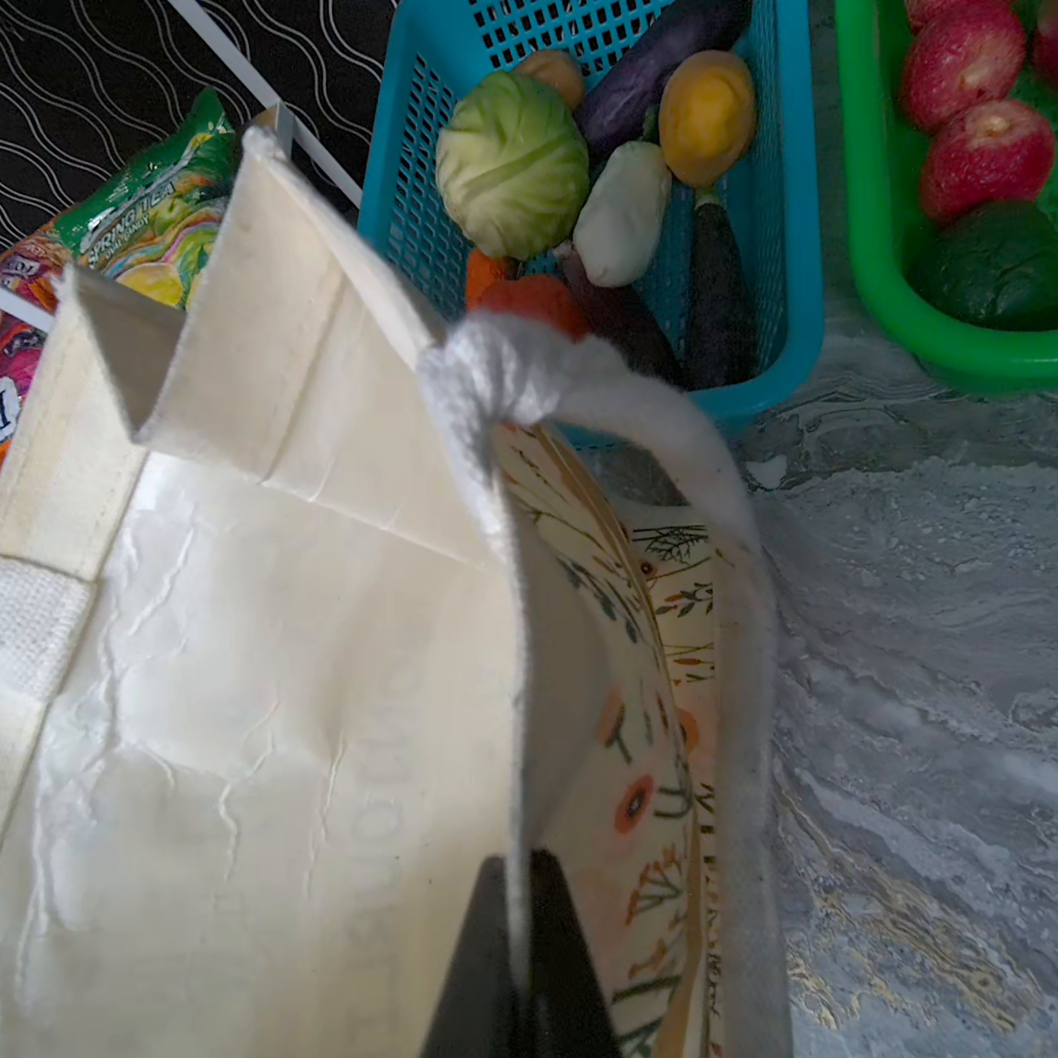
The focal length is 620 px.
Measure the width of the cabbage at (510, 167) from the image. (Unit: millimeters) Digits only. 91
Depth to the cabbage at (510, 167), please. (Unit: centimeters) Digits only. 36.5
